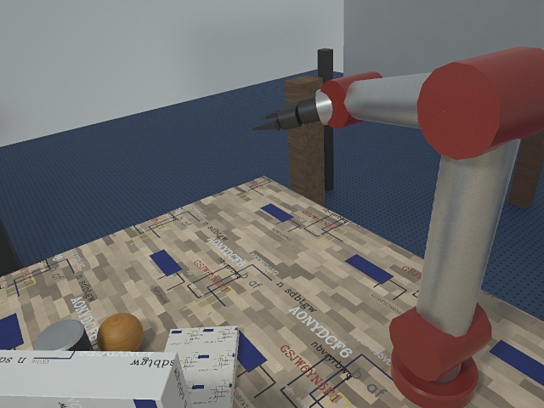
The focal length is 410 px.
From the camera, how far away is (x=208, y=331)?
0.746 metres

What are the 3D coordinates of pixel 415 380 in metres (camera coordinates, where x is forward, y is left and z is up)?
(0.614, -0.216, -0.266)

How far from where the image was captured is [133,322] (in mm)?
726

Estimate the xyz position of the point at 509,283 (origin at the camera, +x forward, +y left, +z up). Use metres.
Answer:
(1.892, -1.103, -0.369)

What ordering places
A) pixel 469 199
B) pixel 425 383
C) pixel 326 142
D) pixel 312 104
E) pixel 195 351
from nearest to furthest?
pixel 469 199
pixel 425 383
pixel 195 351
pixel 312 104
pixel 326 142

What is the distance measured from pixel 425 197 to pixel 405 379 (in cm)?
219.4

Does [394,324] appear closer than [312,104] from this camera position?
Yes

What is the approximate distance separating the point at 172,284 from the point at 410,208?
1959 mm

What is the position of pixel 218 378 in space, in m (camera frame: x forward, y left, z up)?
(0.657, 0.086, -0.281)

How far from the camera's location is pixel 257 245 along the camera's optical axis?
101.6 cm

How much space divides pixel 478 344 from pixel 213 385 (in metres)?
0.402

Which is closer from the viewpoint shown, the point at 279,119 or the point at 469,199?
the point at 469,199

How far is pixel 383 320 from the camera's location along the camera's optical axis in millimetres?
770

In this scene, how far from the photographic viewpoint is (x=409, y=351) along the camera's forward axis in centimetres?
59.9

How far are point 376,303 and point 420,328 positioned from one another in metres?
0.250

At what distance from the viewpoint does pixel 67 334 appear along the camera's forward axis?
2.128ft

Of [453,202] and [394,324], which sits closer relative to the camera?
[453,202]

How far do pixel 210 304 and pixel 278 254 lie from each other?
21.4 cm

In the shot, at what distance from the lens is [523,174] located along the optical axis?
2.369m

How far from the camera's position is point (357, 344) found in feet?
2.376

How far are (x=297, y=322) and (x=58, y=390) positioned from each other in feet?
1.594

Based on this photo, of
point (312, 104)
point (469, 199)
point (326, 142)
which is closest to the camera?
point (469, 199)

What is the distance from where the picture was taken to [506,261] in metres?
2.031
